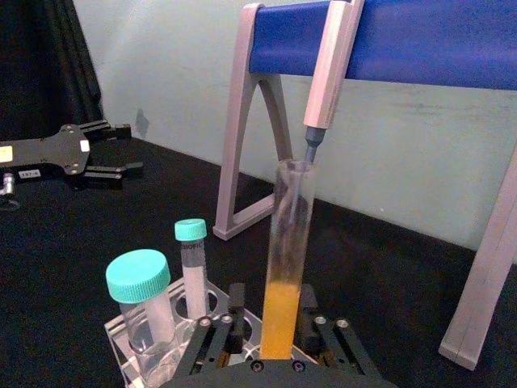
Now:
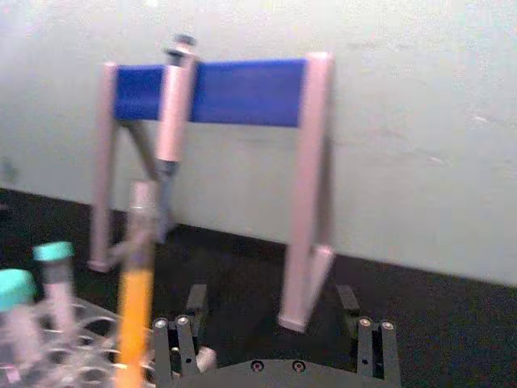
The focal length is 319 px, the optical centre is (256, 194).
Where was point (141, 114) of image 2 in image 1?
[286, 67]
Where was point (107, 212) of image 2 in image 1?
[236, 175]
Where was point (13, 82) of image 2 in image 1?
[149, 34]
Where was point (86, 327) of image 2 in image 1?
[210, 302]
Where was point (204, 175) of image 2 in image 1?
[339, 142]
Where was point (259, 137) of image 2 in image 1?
[421, 100]
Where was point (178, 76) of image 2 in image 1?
[342, 17]
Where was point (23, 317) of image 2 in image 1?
[161, 305]
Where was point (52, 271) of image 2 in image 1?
[189, 252]
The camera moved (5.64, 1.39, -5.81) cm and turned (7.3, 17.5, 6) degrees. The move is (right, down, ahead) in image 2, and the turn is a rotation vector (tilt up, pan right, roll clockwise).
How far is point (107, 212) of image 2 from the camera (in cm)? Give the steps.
Match in image 1: (236, 175)
Lens distortion: small
Corrected for the turn = (236, 175) rotated by (-7.3, -17.5, -6) degrees = (133, 224)
Shift in x = 133 - 107 = 26 px
Pixels from centre = 133 - 256 = -123 px
Depth = (focal length * move right - pixels from centre * move ahead) / shift = (319 * 5.64 - (-123) * (-5.81)) / 26 = (1799.16 - 714.63) / 26 = 1084.53 / 26 = 41.7 cm
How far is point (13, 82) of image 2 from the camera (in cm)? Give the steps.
Match in image 1: (149, 34)
Lens distortion: small
Corrected for the turn = (149, 34) rotated by (-7.3, -17.5, -6) degrees = (17, 78)
Shift in x = 17 - 13 = 4 px, too small to triangulate
Estimated depth ≈ 64.6 cm
